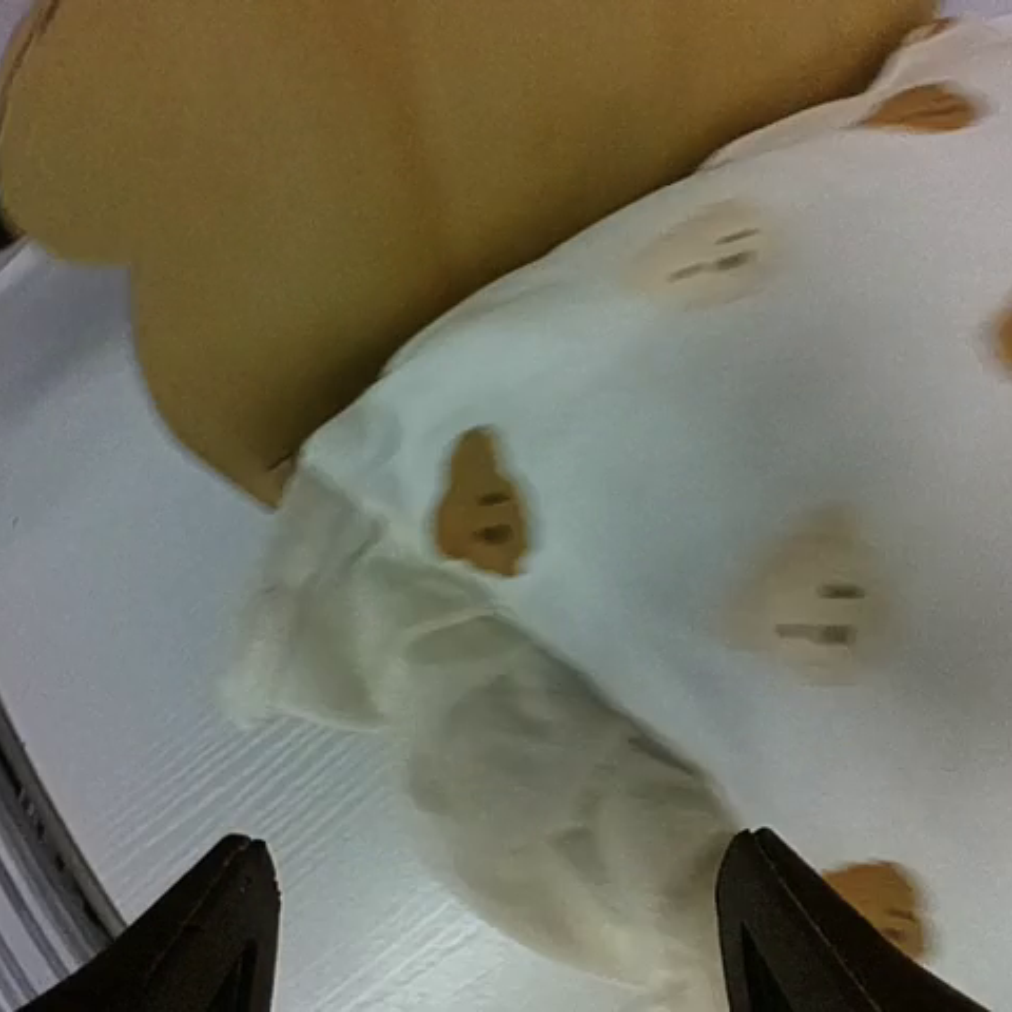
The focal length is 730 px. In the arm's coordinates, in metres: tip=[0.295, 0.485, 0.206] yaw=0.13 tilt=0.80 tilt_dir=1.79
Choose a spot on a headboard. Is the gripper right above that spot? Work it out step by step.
Headboard: at (395, 171)
Where the gripper would land: (531, 820)
Error right in the picture: about -0.025 m
Error up in the picture: about 0.150 m
Picture right, in the arm's axes = (cos(yaw), sin(yaw)) = (cos(0.13), sin(0.13)) = (0.992, 0.130)
Picture up, in the arm's axes = (-sin(yaw), cos(yaw)) = (-0.130, 0.992)
Move = error right * picture right + error up * picture up = -0.025 * (0.992, 0.130) + 0.150 * (-0.130, 0.992) = (-0.044, 0.146) m
New position = tip + move = (0.295, 0.485) + (-0.044, 0.146) = (0.251, 0.631) m
Distance to move = sqrt((-0.044)^2 + 0.146^2) = 0.152 m
Lined up (within 0.02 m)? 0.152 >= 0.02, so no
